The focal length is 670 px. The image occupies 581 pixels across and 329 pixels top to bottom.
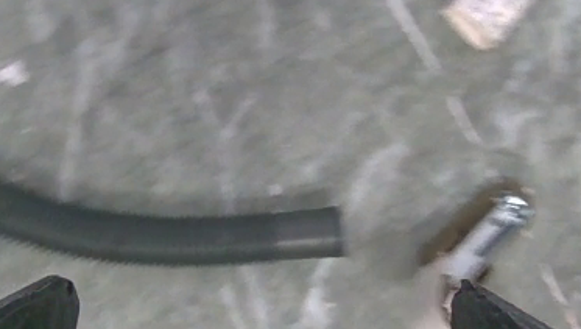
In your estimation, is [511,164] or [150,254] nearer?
[150,254]

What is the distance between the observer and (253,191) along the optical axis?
0.33 metres

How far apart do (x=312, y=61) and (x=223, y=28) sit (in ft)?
0.15

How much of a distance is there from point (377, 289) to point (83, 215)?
0.15m

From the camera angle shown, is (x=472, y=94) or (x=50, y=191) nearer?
(x=50, y=191)

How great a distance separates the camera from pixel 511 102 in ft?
1.15

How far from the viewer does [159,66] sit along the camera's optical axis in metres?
0.33

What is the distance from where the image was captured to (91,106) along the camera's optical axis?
0.32 metres

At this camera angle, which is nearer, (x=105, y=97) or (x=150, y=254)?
(x=150, y=254)

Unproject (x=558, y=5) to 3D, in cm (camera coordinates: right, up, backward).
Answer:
(13.9, 8.2, -35.4)

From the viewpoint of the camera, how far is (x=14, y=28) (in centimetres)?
32.2

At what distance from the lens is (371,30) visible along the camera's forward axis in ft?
1.12

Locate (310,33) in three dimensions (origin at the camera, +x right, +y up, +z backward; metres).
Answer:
(0.010, 0.064, -0.338)

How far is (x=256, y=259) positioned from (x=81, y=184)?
0.301 ft

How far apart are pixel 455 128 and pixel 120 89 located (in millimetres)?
168

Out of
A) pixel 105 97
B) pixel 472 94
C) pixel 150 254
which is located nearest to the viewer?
pixel 150 254

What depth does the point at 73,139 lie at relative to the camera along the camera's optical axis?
322mm

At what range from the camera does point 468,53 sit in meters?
0.35

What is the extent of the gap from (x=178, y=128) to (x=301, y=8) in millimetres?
85

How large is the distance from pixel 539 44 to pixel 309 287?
6.80 inches

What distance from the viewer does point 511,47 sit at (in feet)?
1.15

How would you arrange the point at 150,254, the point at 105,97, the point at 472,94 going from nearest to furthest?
the point at 150,254
the point at 105,97
the point at 472,94

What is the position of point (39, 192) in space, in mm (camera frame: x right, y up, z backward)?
(-119, -14, -319)
